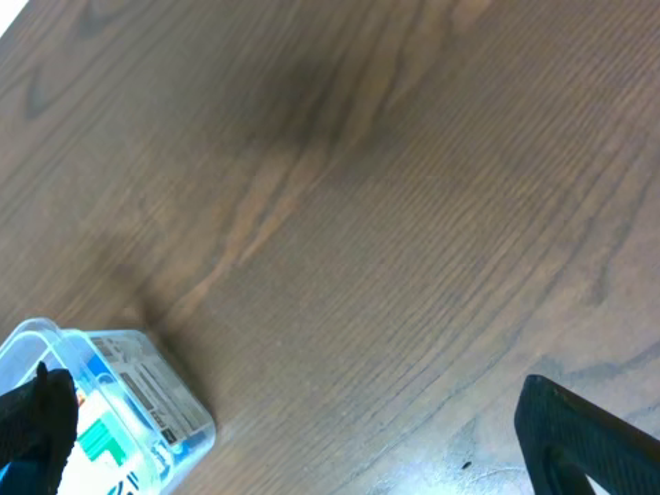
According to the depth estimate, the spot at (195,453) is 0.293 m from the camera.
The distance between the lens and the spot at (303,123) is 0.328 m.
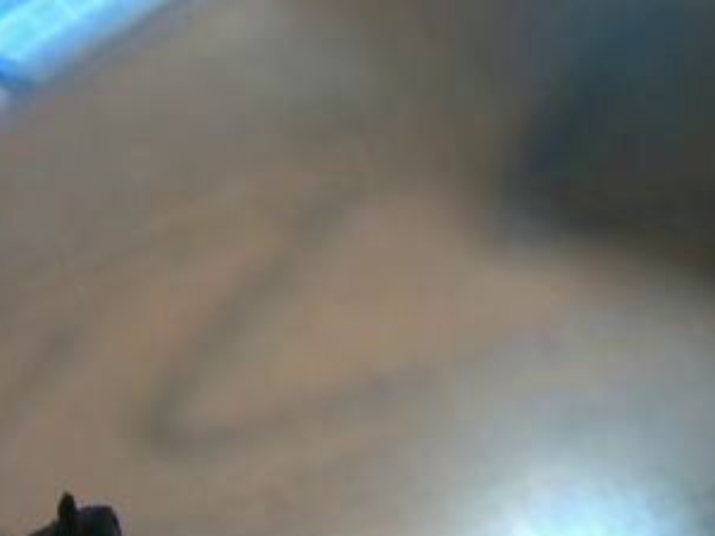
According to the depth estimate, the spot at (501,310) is 0.222 m from the camera.
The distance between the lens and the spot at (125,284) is 0.286 m.
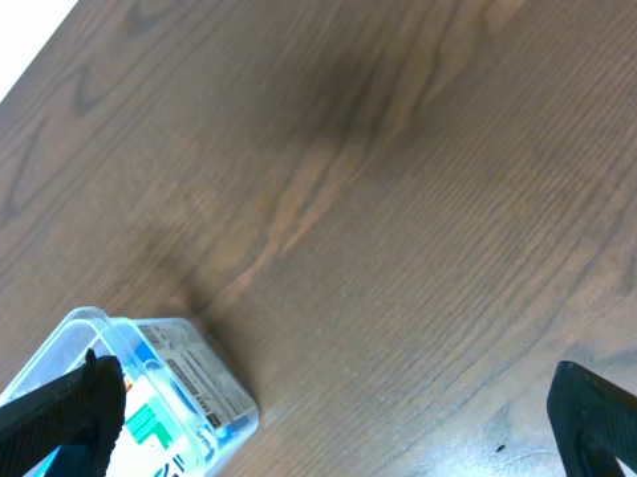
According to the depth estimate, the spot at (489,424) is 0.271 m from the camera.
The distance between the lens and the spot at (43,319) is 0.416 m.
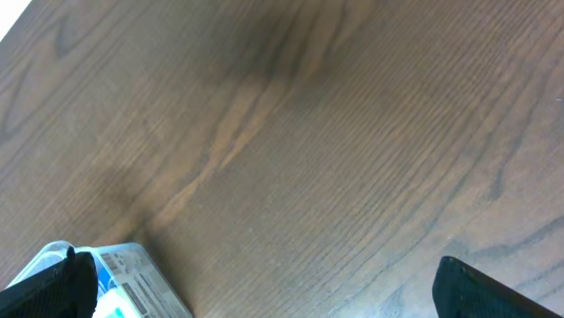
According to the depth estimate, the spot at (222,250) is 0.322 m from the camera.
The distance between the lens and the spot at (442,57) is 0.286 m.
